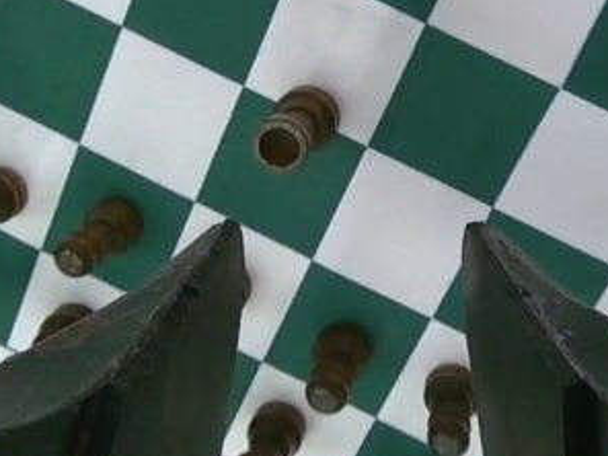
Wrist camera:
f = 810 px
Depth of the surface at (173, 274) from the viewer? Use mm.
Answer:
118mm
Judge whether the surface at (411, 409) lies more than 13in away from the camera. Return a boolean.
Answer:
false
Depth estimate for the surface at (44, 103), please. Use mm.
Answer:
232mm
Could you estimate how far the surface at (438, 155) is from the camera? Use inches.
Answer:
8.3in
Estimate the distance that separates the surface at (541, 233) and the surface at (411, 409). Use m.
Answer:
0.066m
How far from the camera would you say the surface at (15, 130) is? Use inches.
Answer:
9.3in
